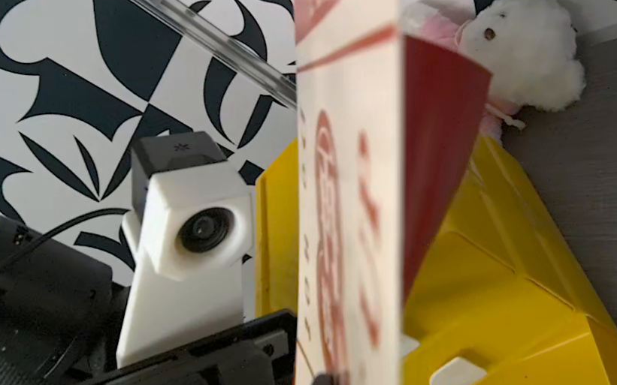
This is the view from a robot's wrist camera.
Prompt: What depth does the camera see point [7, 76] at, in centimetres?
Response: 74.1

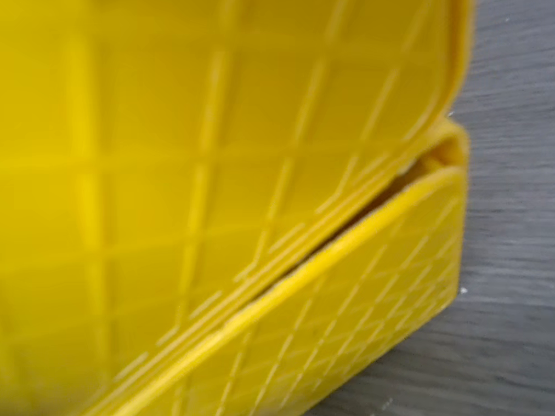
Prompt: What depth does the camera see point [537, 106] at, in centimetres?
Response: 12.4

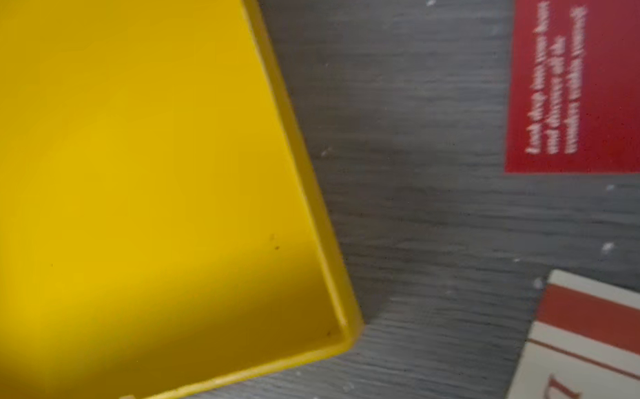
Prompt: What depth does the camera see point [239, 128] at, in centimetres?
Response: 18.3

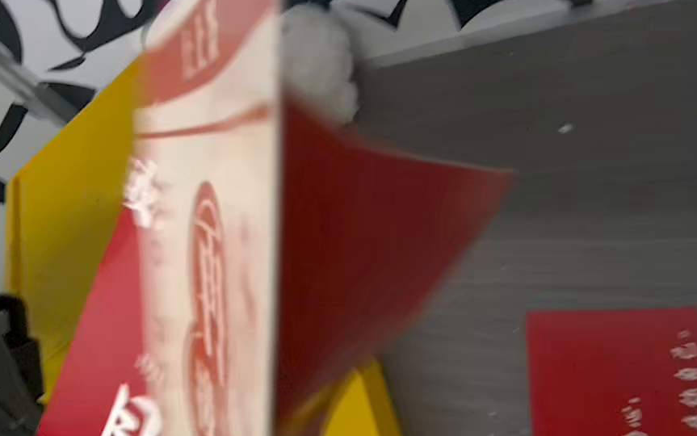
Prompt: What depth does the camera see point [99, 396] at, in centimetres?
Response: 14.0

